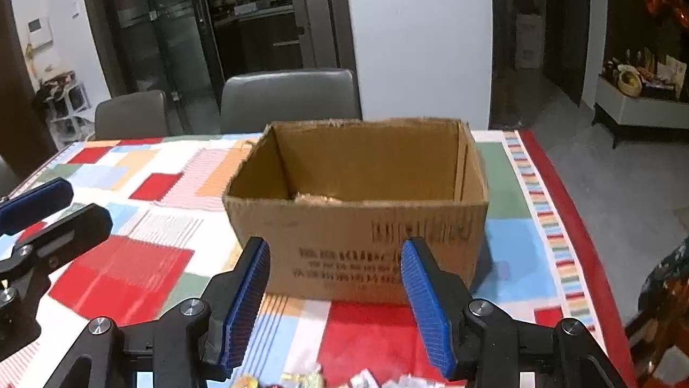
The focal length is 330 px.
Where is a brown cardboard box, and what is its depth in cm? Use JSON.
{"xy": [397, 179], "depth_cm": 40.7}
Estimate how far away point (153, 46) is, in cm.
164.2
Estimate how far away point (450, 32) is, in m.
1.24
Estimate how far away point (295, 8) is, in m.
1.54
